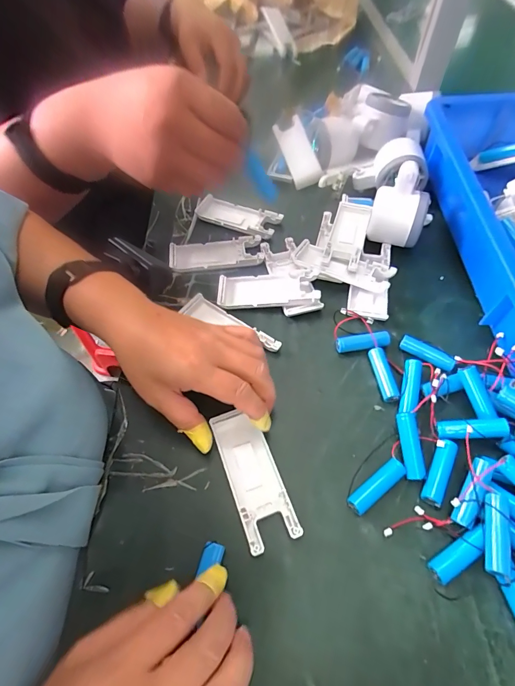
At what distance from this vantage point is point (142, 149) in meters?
0.30

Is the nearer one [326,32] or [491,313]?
[491,313]

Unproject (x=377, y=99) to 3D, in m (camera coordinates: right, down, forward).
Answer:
(0.154, -0.312, 0.454)

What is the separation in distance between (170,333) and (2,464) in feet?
0.43

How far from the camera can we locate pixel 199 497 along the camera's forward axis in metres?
0.28

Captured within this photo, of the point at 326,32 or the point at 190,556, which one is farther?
the point at 326,32

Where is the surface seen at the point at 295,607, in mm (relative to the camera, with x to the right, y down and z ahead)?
(26, 178, 237)

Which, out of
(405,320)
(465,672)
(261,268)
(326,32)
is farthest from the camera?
(326,32)

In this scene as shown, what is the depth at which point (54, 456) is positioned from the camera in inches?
9.24

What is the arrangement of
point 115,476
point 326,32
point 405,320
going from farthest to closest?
point 326,32 → point 405,320 → point 115,476

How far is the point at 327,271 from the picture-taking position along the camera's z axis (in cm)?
37.5

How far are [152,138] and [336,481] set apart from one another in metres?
0.32

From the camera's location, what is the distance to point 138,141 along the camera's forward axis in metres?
0.30

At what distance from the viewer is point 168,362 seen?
261 mm

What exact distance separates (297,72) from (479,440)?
2.503 feet

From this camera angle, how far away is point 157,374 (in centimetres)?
26.4

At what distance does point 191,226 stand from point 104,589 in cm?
38.1

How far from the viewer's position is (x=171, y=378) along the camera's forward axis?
0.27 meters

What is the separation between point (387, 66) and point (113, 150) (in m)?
0.60

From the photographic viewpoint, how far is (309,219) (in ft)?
1.44

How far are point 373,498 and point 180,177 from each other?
1.009 ft

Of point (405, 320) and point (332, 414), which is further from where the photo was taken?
point (405, 320)

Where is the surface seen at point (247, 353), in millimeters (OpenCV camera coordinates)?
(-8, 9, 285)
